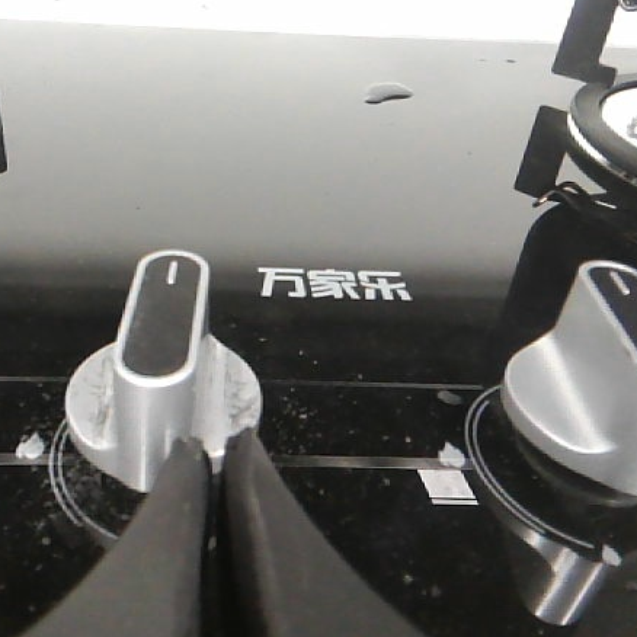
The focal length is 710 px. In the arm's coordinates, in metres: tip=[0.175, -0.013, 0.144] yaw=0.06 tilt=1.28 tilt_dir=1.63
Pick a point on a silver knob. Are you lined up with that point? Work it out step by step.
Silver knob: pixel (162, 359)
Where the gripper would land if lowered vertically: (208, 602)
Gap right in the image: about -0.010 m
Gap up in the image: about 0.025 m
Image right, in the arm's axes = (cos(yaw), sin(yaw)) = (cos(0.06), sin(0.06)) = (0.998, 0.060)
Image up, in the arm's axes = (-sin(yaw), cos(yaw)) = (-0.060, 0.998)
Move = gap right * image right + gap up * image up = -0.010 * (0.998, 0.060) + 0.025 * (-0.060, 0.998) = (-0.011, 0.024) m
Goal = tip + move = (0.175, -0.013) + (-0.011, 0.024) = (0.164, 0.011) m
Distance to move = sqrt((-0.011)^2 + 0.024^2) = 0.026 m
Lined up (within 0.02 m)? 0.026 >= 0.02, so no
